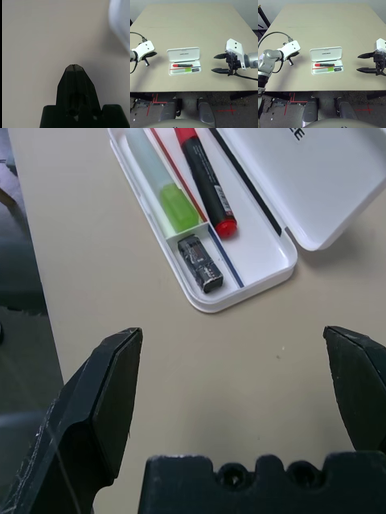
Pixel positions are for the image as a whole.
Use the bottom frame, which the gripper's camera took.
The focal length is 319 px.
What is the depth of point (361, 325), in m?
0.23
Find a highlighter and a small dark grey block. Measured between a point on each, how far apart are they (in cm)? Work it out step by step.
Highlighter: at (157, 180), depth ≈ 26.1 cm
Small dark grey block: at (200, 264), depth ≈ 23.4 cm
Gap across the image ≈ 8.3 cm
Depth gap = 26.1 - 23.4 = 2.7 cm
Straight-line distance = √(gap across the image² + depth gap²) = √(8.3² + 2.7²) = 8.7 cm
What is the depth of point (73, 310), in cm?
23.2
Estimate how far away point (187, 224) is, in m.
0.24
